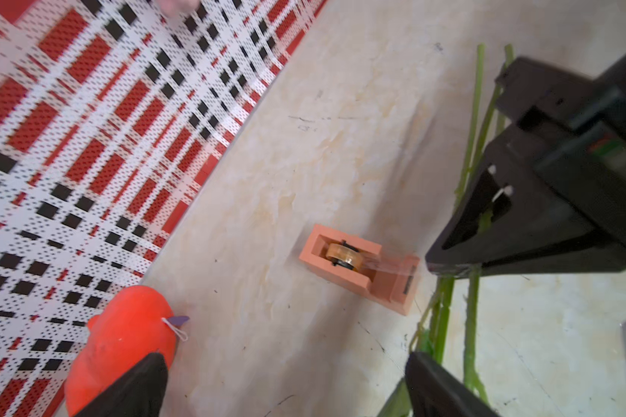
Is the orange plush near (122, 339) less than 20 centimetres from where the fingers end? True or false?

false

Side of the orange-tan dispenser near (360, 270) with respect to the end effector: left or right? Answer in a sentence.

Relative to my fingers, the orange-tan dispenser near (360, 270) is on my right.

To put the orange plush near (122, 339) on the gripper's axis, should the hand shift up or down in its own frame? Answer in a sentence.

In the tool frame, pointing straight at the orange plush near (122, 339) requires the gripper to move down.

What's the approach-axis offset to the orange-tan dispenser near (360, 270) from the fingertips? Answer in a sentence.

The approach depth from the fingertips to the orange-tan dispenser near (360, 270) is about 5.8 inches.

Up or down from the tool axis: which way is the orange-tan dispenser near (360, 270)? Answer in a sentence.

In the gripper frame, the vertical direction toward the orange-tan dispenser near (360, 270) is down.

